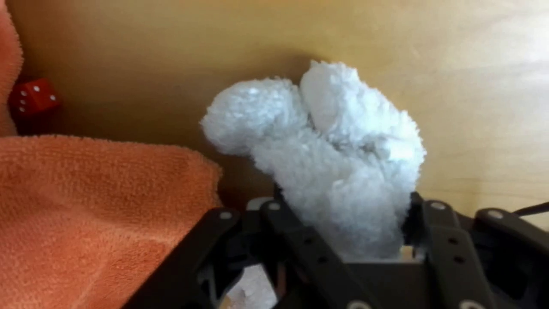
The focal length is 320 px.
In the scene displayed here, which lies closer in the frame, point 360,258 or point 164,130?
point 360,258

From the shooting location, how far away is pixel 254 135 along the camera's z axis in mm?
145

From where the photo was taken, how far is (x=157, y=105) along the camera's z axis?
0.177 metres

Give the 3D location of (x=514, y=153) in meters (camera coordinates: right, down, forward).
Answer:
(0.127, 0.000, 0.166)

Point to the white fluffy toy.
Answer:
(318,158)

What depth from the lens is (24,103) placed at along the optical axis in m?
0.169

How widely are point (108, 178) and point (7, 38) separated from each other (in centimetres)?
8.9

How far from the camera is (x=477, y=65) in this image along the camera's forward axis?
148mm

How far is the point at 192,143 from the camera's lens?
0.185 m

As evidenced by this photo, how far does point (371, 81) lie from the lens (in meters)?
0.157

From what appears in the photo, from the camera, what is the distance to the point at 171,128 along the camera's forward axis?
182mm

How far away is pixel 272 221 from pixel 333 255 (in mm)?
30

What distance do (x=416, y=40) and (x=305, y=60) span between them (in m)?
0.052

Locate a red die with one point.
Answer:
(36, 96)

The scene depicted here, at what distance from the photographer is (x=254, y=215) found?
0.125 meters

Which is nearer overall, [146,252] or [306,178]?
[306,178]

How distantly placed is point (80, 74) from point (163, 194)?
0.284 feet

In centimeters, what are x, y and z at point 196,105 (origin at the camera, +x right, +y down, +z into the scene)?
(-4.3, -2.7, 17.4)
